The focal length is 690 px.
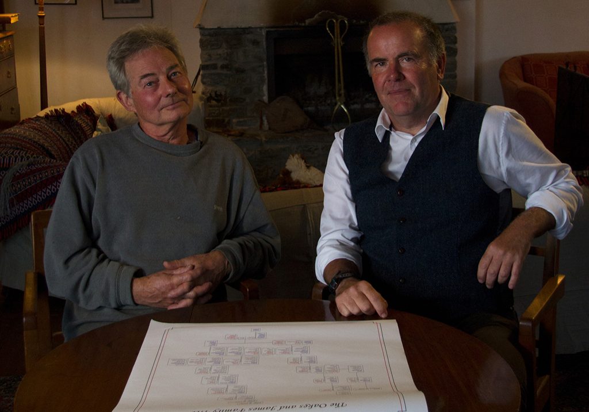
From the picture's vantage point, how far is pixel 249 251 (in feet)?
5.87

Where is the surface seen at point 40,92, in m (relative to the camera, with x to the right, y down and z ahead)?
(-1.95, -0.87, 5.30)

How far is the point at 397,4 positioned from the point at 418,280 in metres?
3.98

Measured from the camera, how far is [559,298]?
1.53m

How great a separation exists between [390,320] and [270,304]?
0.90 feet

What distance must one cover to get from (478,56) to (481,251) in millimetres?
4372

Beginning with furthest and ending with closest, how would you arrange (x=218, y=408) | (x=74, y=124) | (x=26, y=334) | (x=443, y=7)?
(x=443, y=7), (x=74, y=124), (x=26, y=334), (x=218, y=408)

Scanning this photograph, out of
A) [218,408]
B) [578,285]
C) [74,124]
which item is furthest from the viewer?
[74,124]

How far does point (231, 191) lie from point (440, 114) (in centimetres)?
58

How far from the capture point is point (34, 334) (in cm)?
148

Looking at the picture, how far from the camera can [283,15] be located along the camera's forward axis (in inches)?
202

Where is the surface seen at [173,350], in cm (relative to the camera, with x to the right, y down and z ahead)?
(-21, 25, 121)

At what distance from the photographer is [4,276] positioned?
2932 mm

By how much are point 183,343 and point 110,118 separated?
3630 millimetres

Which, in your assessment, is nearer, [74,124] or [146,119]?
[146,119]

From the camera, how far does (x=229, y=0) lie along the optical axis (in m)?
5.08

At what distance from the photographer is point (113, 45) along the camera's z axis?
1.82m

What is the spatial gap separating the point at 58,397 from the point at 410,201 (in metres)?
0.93

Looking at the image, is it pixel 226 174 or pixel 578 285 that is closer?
pixel 226 174

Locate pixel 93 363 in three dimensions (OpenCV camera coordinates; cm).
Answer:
(-35, 27, 120)

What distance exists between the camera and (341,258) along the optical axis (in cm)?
169

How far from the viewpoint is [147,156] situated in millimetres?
1792

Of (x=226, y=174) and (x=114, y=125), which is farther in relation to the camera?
(x=114, y=125)
